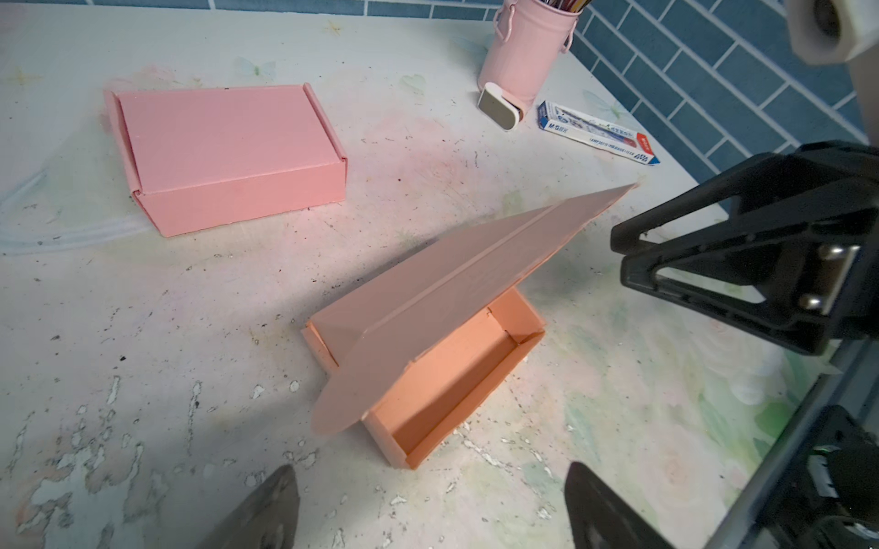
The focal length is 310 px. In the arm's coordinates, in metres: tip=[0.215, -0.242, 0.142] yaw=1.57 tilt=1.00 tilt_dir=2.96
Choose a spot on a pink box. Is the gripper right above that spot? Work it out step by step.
Pink box: at (230, 155)
Where the gripper would land: (367, 483)
Offset right in the picture: about -0.132 m
Offset up in the picture: about 0.213 m
Picture right, in the arm's axes = (cos(yaw), sin(yaw)) = (cos(1.57), sin(1.57)) = (0.001, 1.000)
Picture up, in the arm's axes = (-sin(yaw), cos(yaw)) = (-1.000, 0.001)
Move = offset right * picture right + offset up * picture up = -0.132 * (0.001, 1.000) + 0.213 * (-1.000, 0.001) = (-0.213, -0.132) m
New position = tip + move = (0.215, -0.242) + (-0.213, -0.132) = (0.002, -0.374) m
Distance to move = sqrt((-0.213)^2 + (-0.132)^2) = 0.251 m
Lined up (within 0.02 m)? 0.251 >= 0.02, so no
